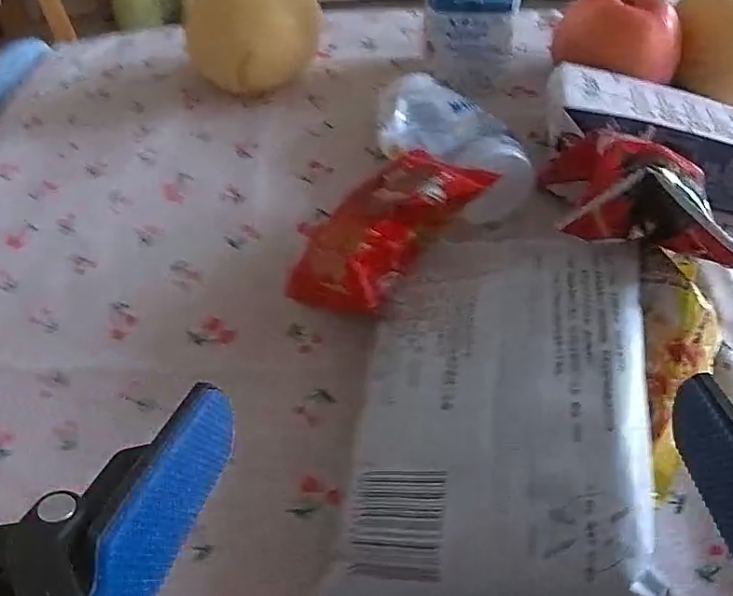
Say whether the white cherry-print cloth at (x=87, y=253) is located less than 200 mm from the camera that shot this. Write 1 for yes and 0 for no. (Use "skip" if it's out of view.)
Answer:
0
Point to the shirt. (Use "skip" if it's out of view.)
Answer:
skip
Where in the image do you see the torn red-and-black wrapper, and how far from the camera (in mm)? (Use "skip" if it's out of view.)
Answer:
(x=632, y=197), 158 mm
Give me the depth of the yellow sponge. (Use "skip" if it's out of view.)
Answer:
skip
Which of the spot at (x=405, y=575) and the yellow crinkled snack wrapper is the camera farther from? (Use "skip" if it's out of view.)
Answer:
the yellow crinkled snack wrapper
